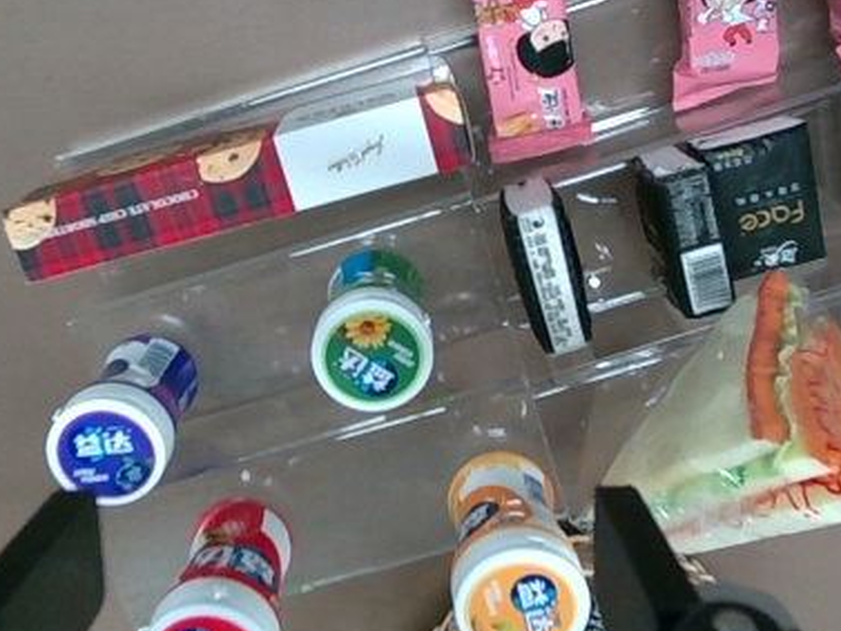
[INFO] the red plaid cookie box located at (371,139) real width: 4.7 cm
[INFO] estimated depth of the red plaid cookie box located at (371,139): 42.1 cm
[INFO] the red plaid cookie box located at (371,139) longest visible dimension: 23.8 cm
